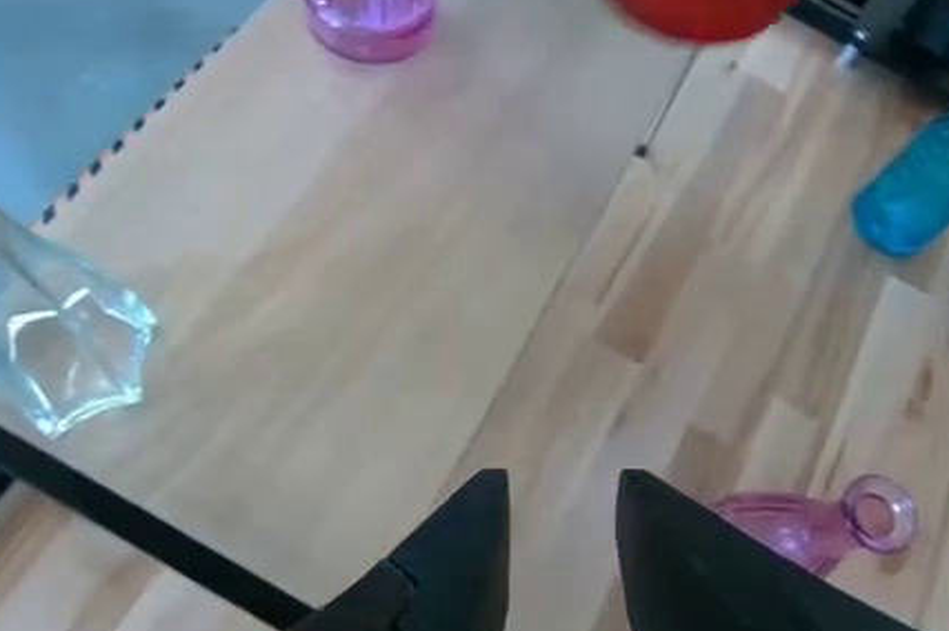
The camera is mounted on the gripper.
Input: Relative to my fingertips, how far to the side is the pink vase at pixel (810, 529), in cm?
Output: 13.4 cm to the right
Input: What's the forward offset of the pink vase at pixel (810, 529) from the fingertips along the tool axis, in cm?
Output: Around 20.2 cm
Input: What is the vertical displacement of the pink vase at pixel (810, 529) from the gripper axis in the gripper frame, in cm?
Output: 13.1 cm down
